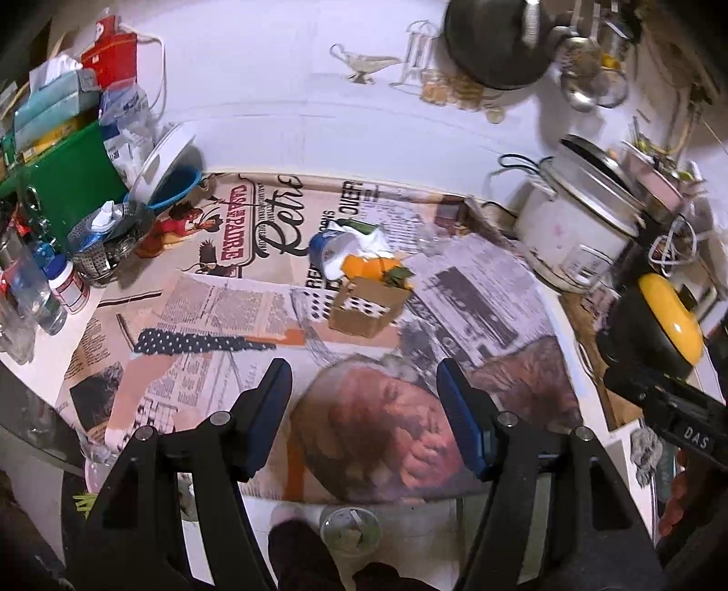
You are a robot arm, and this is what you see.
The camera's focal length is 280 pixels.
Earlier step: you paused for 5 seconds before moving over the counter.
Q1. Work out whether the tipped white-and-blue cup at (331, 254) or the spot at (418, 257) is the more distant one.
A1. The spot at (418, 257).

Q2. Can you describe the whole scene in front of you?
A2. A counter covered with a newspaper-print sheet holds a small brown box, something orange and a white-and-blue cup on its side near the middle. On the left are a green container, a metal basket and some bottles, while a white pot and a black-and-yellow item sit on the right. Pans and ladles hang on the white wall, and two dark gripper arms reach in from the bottom.

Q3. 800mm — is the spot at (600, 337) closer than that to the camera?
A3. Yep.

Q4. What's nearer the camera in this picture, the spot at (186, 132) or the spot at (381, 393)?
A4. The spot at (381, 393).

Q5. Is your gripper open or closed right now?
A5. The gripper is open, with its two fingers spread apart.

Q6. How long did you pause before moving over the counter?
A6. I paused for 5 seconds.

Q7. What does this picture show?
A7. It shows a cluttered kitchen counter covered with newspaper-print material, with a few small items in the middle, cookware around the sides and black gripper fingers in the foreground.

